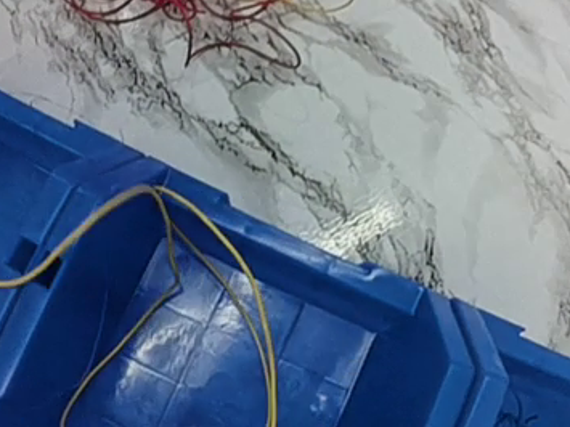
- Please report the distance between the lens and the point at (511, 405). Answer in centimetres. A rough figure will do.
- 28 cm
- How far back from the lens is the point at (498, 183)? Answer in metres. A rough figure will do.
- 0.32 m
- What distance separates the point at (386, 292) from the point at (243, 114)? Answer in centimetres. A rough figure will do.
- 14 cm
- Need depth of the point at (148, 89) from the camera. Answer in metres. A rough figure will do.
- 0.31 m
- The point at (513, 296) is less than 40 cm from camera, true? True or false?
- true
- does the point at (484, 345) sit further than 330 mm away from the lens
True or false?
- false
